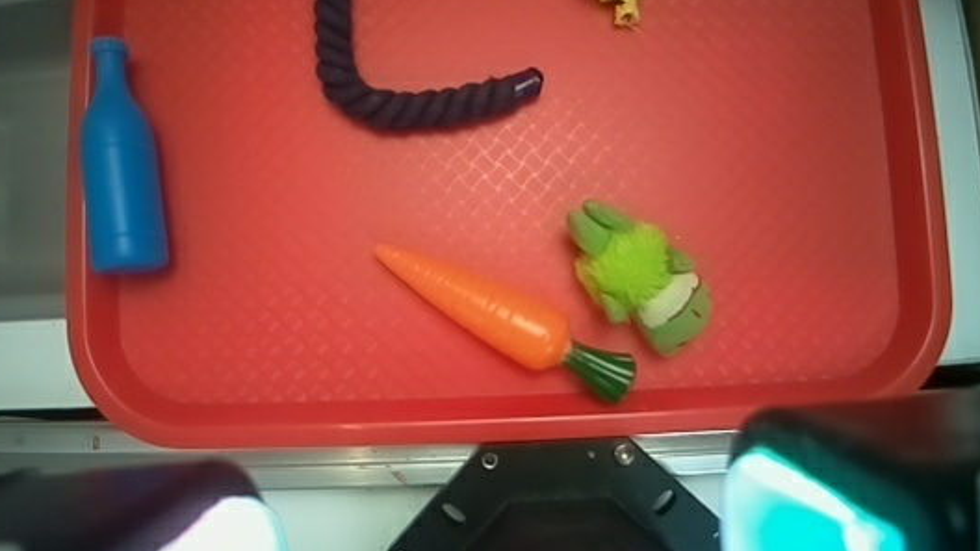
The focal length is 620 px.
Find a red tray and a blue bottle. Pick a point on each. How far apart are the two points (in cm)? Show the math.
Red tray: pixel (782, 386), depth ≈ 28.8 cm
Blue bottle: pixel (121, 164), depth ≈ 26.5 cm
Difference in the image plane ≈ 32.0 cm
Depth difference = 28.8 - 26.5 = 2.3 cm
Total distance = √(difference in the image plane² + depth difference²) = √(32.0² + 2.3²) = 32.1 cm
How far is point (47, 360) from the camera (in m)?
0.297
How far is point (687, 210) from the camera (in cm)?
29.5
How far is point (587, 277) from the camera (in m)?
0.281
